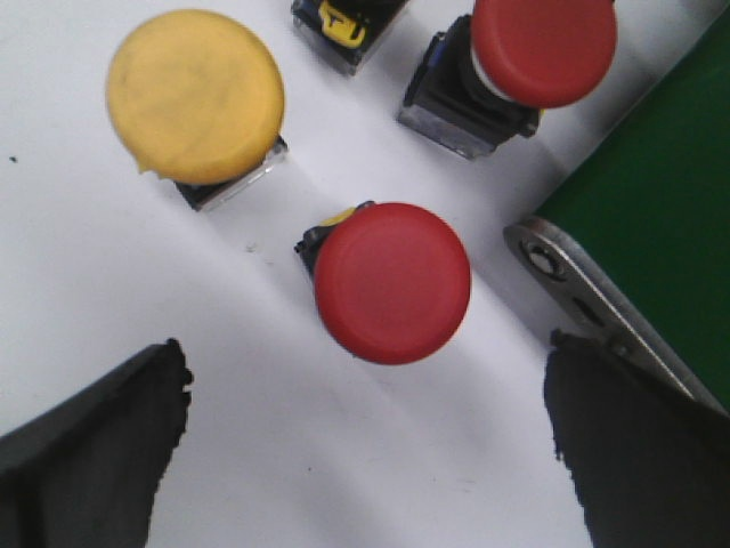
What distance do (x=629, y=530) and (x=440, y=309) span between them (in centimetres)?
5.9

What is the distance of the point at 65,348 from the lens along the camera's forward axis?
187mm

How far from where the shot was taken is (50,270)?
0.187 m

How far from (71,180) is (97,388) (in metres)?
0.123

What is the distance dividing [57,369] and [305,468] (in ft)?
0.296

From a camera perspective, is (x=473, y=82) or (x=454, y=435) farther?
(x=454, y=435)

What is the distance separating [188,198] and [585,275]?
0.116m

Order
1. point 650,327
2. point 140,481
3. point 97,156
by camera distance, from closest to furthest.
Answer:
point 140,481 → point 650,327 → point 97,156

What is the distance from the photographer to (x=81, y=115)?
19.0 cm

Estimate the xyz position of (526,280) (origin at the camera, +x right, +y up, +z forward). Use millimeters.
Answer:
(63, -12, 218)

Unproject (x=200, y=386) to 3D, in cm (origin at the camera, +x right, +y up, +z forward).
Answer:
(-5.7, -4.8, 19.5)

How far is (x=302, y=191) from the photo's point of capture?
0.203m

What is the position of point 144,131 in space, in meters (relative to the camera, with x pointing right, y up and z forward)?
(-0.047, 0.025, 0.121)

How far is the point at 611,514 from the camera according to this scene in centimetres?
9.2

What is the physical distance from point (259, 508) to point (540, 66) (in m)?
0.168

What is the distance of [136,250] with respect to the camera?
0.192 m

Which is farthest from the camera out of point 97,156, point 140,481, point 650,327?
point 97,156

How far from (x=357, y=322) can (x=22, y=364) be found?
125 mm

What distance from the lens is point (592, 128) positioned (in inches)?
8.75

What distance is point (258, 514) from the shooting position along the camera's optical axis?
0.197 metres

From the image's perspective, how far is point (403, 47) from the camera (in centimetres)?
21.1

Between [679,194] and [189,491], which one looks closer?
[679,194]

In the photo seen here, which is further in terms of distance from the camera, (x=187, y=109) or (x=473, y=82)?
(x=473, y=82)
